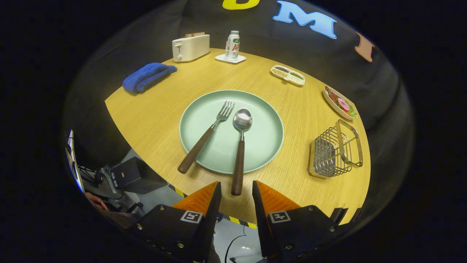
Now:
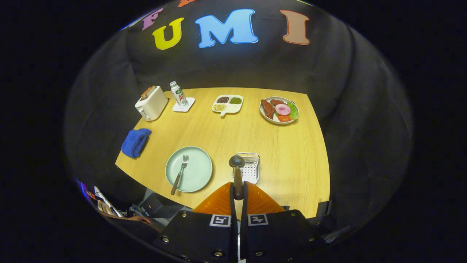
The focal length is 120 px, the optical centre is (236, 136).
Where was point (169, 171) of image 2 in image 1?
[188, 121]
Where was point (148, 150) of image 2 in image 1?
[161, 87]
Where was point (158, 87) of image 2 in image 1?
[207, 35]
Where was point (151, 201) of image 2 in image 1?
[128, 169]
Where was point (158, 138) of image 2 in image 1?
[184, 77]
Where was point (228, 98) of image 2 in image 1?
[287, 71]
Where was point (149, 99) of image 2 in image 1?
[194, 38]
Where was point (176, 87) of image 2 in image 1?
[236, 36]
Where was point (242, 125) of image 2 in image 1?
[307, 99]
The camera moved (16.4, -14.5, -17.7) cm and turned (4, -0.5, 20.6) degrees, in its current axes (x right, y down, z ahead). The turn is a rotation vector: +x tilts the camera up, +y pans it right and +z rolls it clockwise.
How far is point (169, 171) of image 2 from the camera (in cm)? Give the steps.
In image 1: (188, 121)
Lens distortion: too large to triangulate
Estimated depth: about 40.2 cm
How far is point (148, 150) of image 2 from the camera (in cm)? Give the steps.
In image 1: (161, 87)
Lens distortion: too large to triangulate
Estimated depth: about 49.5 cm
